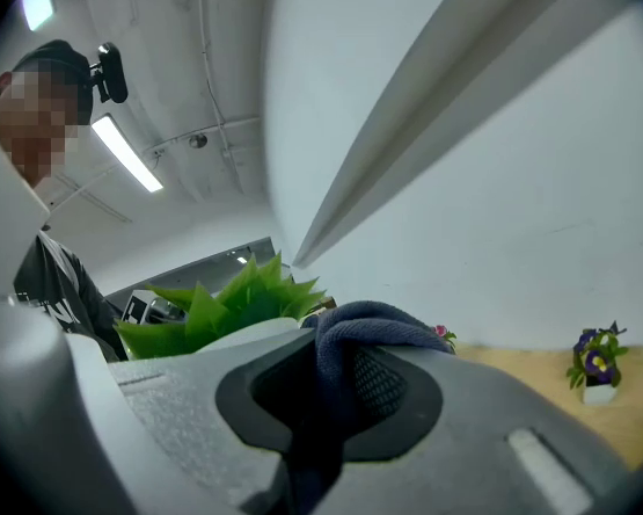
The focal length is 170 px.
1. the depth at the point at x=395, y=92?
28.0 cm
2. If I'm looking through this camera, how far away is the point at x=202, y=220?
293.9 cm
3. I'd like the distance from the camera to the point at x=206, y=243.
292.2 cm
4. Which has the larger distance to the camera, the point at x=321, y=376 or the point at x=338, y=182?
the point at x=338, y=182
5. In this picture, how far from the camera is the point at x=439, y=245?
48.3 cm
